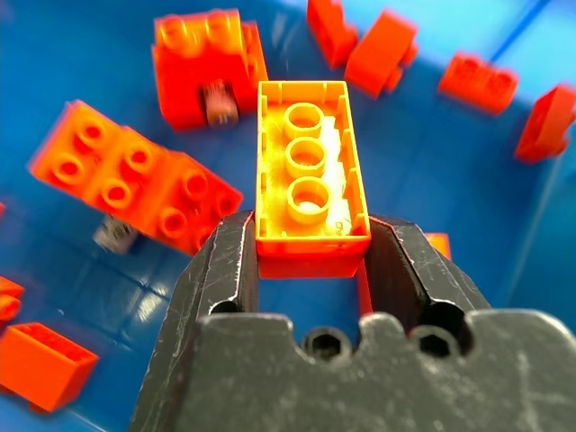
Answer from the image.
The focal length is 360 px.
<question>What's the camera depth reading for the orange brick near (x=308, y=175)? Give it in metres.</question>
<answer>about 0.103 metres</answer>
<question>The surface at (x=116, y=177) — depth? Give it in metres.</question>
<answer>about 0.130 metres</answer>
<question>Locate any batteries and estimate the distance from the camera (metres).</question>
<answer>not visible</answer>
